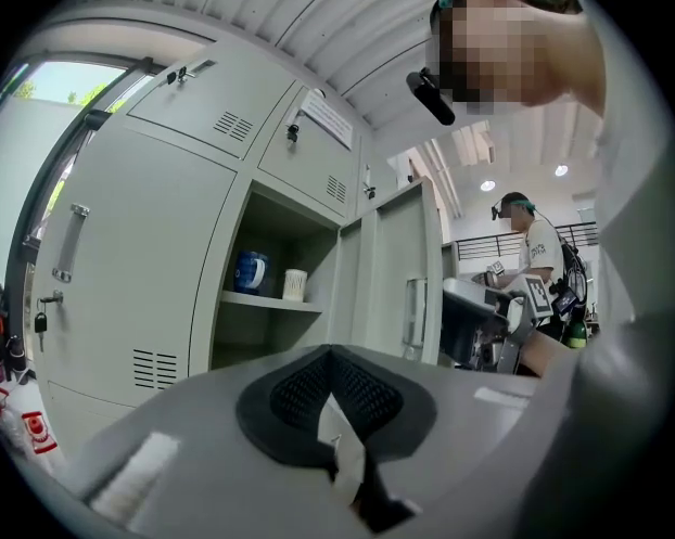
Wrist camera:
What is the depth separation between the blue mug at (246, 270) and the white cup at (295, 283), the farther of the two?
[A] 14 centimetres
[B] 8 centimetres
[B] 8 centimetres

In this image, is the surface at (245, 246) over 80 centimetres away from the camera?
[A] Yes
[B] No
[B] No

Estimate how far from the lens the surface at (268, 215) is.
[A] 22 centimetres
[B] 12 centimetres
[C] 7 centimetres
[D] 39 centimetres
[D] 39 centimetres

